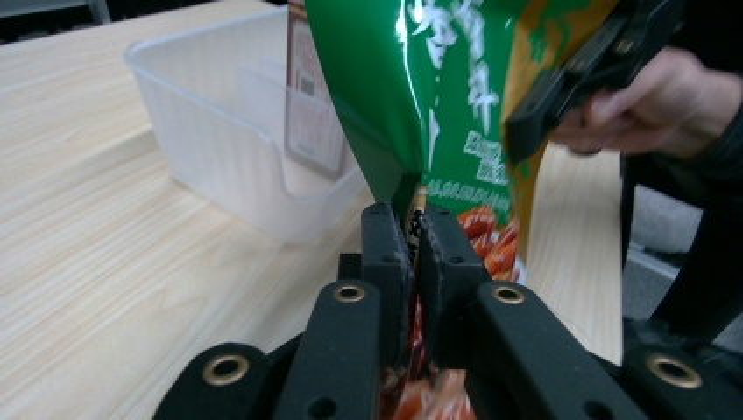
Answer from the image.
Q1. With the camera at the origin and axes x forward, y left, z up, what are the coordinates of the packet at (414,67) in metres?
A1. (0.112, -0.013, 0.042)

